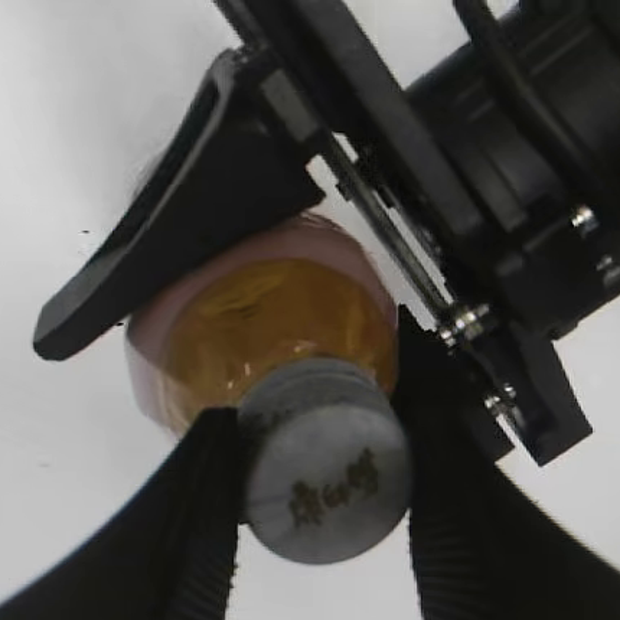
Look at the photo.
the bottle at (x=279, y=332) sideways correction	1 centimeter left
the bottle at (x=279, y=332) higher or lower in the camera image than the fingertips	higher
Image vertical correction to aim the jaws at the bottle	up
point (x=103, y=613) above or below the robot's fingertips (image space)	below
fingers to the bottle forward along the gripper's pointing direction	2 centimeters
